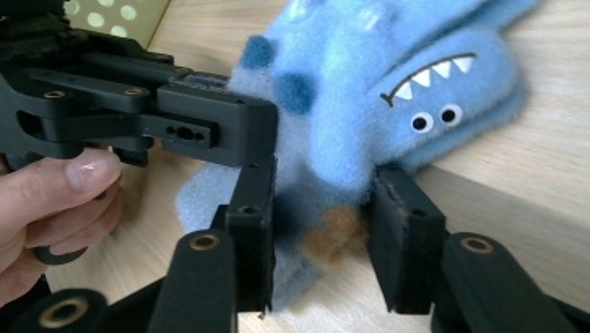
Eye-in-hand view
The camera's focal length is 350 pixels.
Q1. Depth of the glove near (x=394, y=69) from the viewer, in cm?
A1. 10.1 centimetres

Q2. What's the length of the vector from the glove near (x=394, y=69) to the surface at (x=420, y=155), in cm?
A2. 2.6 centimetres

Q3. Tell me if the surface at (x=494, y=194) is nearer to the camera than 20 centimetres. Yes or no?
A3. yes

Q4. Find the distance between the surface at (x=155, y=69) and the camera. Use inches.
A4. 5.4 inches

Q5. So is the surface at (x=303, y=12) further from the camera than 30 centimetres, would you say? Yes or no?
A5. no

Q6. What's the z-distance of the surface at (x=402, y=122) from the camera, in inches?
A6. 3.9 inches

